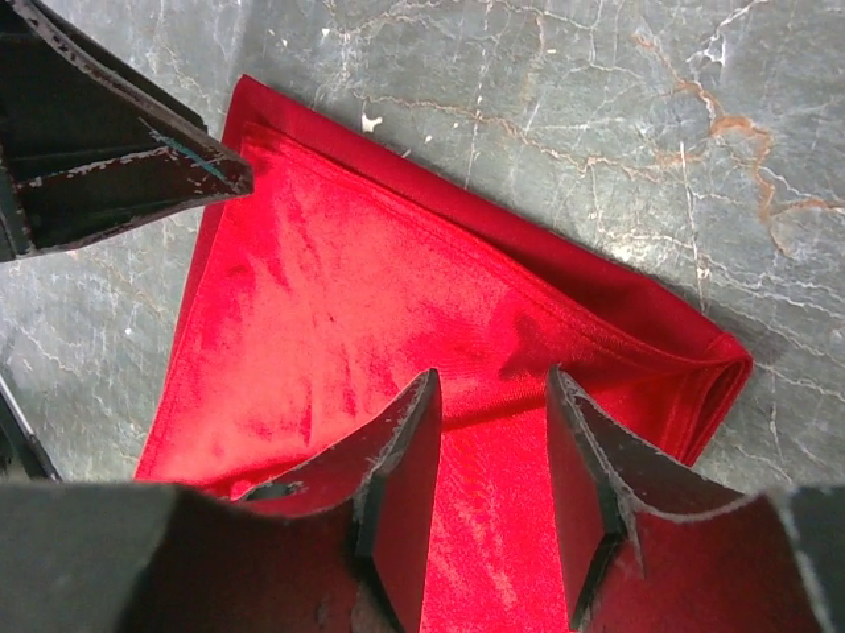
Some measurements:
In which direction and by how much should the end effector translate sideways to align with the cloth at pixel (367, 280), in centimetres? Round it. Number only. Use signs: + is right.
-5
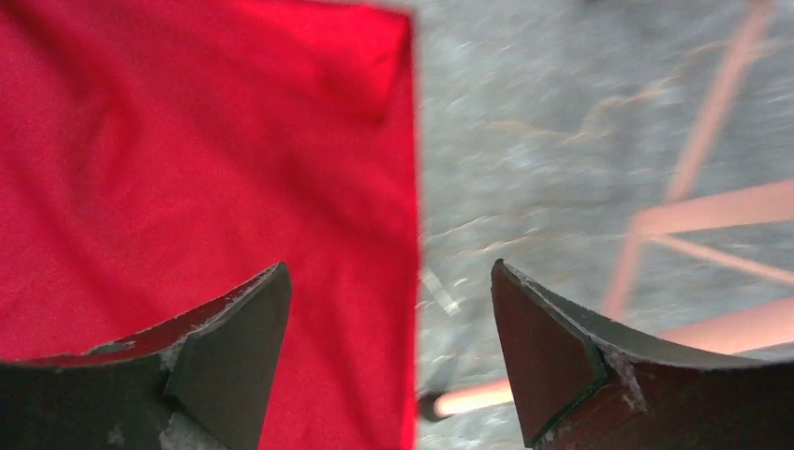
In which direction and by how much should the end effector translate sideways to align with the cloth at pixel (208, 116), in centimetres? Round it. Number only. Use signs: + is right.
-14
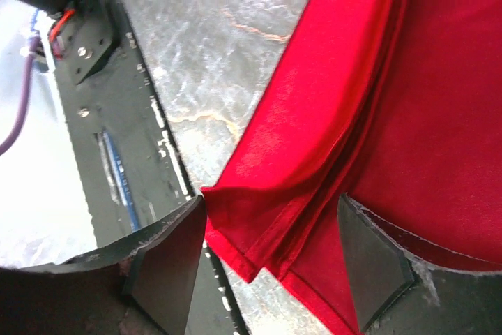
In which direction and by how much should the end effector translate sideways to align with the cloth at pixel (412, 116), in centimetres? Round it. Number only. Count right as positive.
+6
